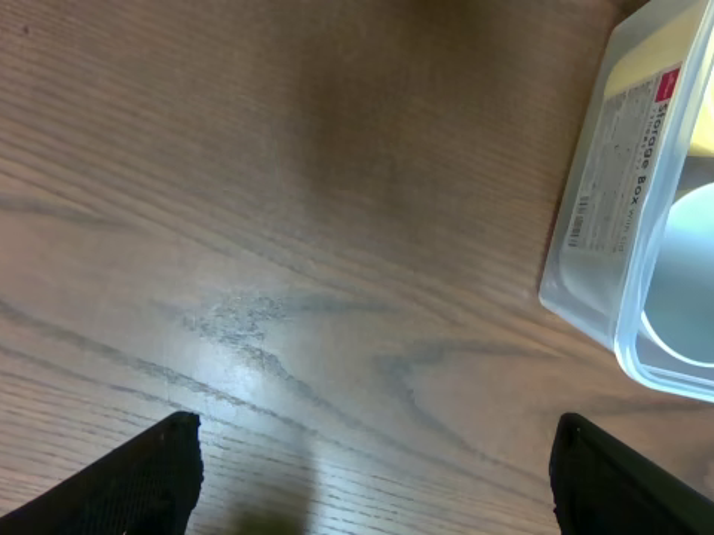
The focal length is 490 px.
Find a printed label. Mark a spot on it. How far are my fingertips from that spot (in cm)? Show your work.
Where the fingertips would meet: pixel (364, 439), depth ≈ 9.5 cm
Printed label: pixel (628, 133), depth ≈ 20.8 cm
Forward = object depth - fingertip depth = 20.8 - 9.5 = 11.3 cm
Right of the fingertips ≈ 11.3 cm
Down from the fingertips ≈ -9.3 cm
Straight-line distance = √(forward² + right² + down²) = √(11.3² + 11.3² + (-9.3)²) = 18.5 cm
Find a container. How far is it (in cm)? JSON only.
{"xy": [631, 168], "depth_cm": 19.6}
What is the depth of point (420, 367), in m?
0.277
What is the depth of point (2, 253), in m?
0.244
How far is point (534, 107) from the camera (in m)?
0.264
